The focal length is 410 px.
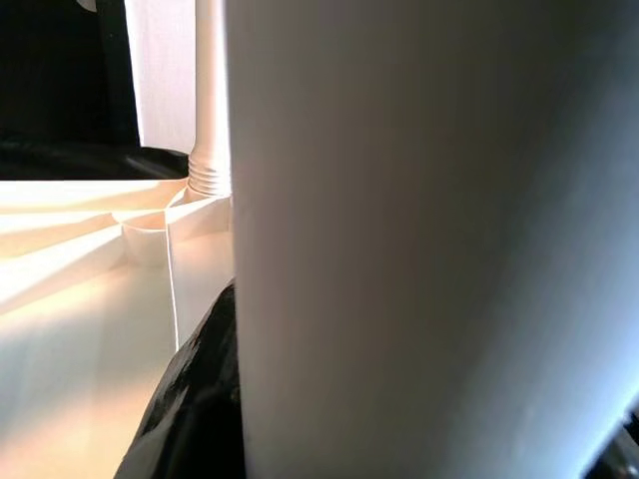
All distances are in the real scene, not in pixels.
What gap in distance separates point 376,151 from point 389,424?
0.04m

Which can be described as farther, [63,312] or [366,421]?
[63,312]

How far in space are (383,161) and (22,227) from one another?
0.994 feet

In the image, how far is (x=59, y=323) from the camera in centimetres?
21.2

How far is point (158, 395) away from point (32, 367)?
0.16m

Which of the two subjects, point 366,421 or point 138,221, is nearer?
point 366,421

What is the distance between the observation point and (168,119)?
20.06 inches

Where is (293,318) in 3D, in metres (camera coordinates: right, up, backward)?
(-0.004, -0.012, -0.060)

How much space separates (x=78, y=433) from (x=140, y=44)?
452 mm

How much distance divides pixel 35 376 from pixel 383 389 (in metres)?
0.19

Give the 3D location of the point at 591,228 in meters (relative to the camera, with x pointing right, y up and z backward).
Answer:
(0.034, 0.001, -0.050)

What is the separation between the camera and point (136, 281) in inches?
9.95

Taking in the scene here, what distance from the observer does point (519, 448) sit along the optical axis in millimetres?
62

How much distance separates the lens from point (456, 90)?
0.05 meters

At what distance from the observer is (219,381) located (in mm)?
65

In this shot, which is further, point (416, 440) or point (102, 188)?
point (102, 188)

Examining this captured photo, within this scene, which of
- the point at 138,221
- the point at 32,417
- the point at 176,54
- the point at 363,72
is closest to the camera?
the point at 363,72

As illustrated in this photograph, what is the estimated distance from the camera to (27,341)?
0.651ft

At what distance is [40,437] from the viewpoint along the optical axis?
0.16 metres

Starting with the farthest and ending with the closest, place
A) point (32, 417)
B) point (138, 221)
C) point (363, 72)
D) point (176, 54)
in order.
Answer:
point (176, 54) > point (138, 221) > point (32, 417) > point (363, 72)

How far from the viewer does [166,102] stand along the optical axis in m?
0.50

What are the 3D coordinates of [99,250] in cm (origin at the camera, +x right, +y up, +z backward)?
(-14.8, -1.1, -26.8)

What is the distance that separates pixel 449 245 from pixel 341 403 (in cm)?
2.9
